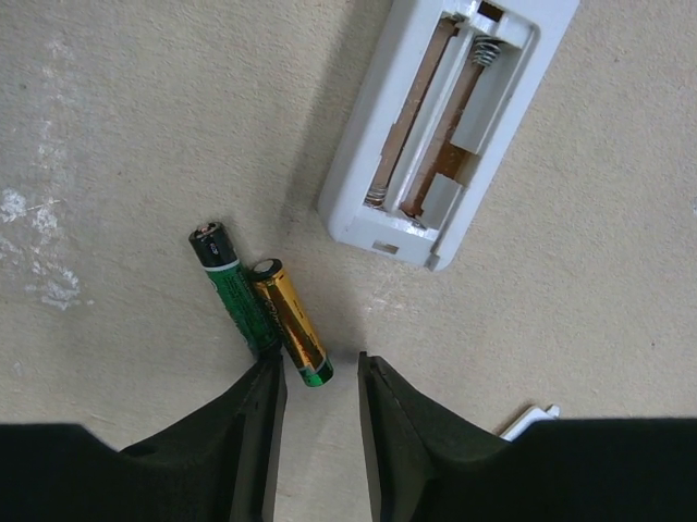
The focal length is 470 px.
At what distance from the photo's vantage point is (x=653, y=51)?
0.445ft

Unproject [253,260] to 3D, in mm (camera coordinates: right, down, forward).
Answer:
(-28, 0, 136)

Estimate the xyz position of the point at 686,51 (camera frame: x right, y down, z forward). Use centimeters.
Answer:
(9.6, -5.9, 13.8)

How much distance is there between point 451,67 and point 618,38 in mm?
55

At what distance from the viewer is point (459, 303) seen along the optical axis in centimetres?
15.7

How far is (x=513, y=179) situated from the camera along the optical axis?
0.14 m

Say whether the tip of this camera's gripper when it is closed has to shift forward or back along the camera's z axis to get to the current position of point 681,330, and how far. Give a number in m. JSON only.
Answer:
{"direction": "forward", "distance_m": 0.035}

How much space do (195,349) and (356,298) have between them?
0.05 m

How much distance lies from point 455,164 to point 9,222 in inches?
4.60

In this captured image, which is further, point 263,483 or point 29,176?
point 29,176

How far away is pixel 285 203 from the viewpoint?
0.432ft

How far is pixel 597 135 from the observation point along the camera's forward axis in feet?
0.47

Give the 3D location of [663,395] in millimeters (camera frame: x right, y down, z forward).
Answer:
(128, 55, 196)

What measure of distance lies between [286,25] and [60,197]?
0.238ft

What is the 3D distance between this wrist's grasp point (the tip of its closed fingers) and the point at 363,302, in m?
0.02

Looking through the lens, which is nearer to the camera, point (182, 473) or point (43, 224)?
point (182, 473)

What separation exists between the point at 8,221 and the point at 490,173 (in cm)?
12.4

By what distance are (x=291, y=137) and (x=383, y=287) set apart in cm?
5.4

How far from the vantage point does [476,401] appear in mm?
176

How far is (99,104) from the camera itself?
0.369 feet

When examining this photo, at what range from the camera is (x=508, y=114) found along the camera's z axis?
112mm

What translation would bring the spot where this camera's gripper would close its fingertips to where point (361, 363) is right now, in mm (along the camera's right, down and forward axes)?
(12, 0, -17)

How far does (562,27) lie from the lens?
4.22 inches

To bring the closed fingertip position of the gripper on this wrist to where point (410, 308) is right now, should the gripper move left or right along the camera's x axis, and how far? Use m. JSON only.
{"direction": "right", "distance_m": 0.028}

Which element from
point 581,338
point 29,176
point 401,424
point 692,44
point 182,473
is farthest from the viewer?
point 581,338

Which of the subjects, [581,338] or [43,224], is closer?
[43,224]

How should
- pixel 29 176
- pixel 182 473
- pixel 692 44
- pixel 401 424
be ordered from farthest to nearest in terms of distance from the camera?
1. pixel 692 44
2. pixel 29 176
3. pixel 401 424
4. pixel 182 473
